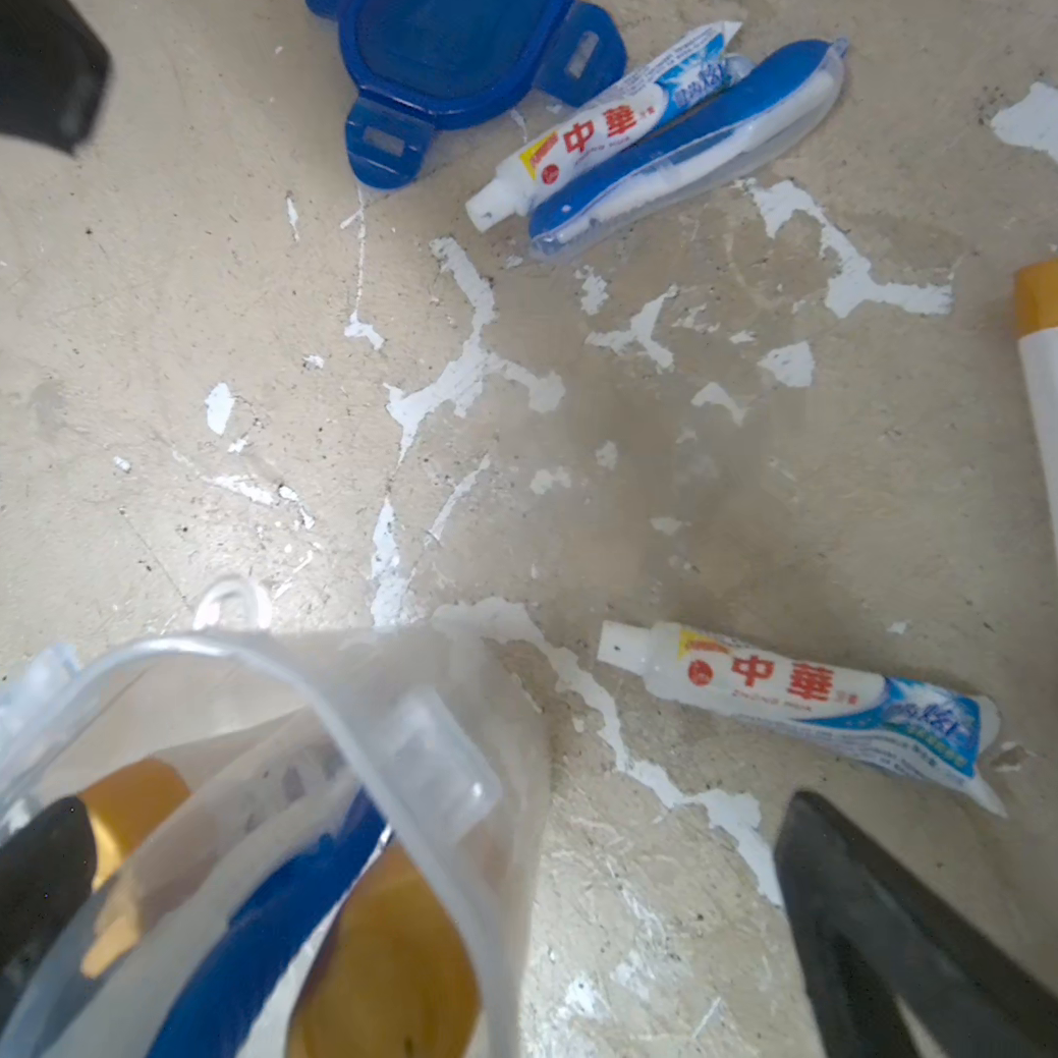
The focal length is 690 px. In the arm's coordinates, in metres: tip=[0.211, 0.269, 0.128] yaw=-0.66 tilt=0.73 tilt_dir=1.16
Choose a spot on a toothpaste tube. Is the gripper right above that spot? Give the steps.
Toothpaste tube: pixel (913, 729)
Where the gripper would land: (517, 723)
Gap right in the picture ~ 0.101 m
Gap up in the picture ~ 0.002 m
Picture right, in the arm's axes = (cos(yaw), sin(yaw)) = (cos(-0.66), sin(-0.66)) = (0.790, -0.613)
Picture up, in the arm's axes = (-sin(yaw), cos(yaw)) = (0.613, 0.790)
Move = gap right * picture right + gap up * picture up = 0.101 * (0.790, -0.613) + 0.002 * (0.613, 0.790) = (0.081, -0.060) m
New position = tip + move = (0.211, 0.269) + (0.081, -0.060) = (0.292, 0.209) m
Length of the move = sqrt(0.081**2 + (-0.060)**2) = 0.101 m
Lined up (within 0.02 m)? 0.101 >= 0.02, so no
